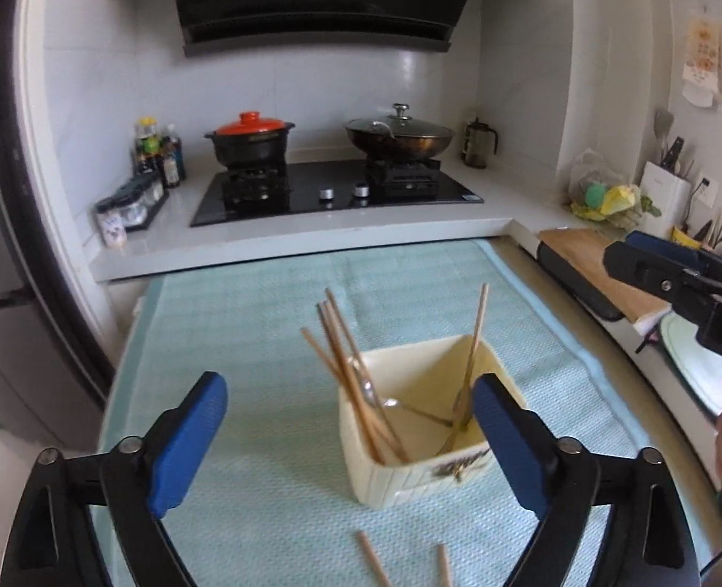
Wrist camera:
In this photo, of the cream holder at (423, 472) and point (524, 349), the more distant one is point (524, 349).
In the depth comparison of point (73, 304) and point (485, 135), the closer one is point (73, 304).
Measured from the camera, point (478, 448) is 245 millimeters away.
In camera coordinates, point (253, 455) has a depth of 346 millimeters.
Of point (319, 204) and point (183, 179), the one in front from the camera's view is point (319, 204).
The straight-line distance between point (485, 135) and the cream holder at (423, 472) is 1175 millimeters.
As the crow flies, point (183, 179) to point (253, 455) is 996 millimeters.
Going straight from point (524, 349) to point (478, 448) covers 308 millimeters.
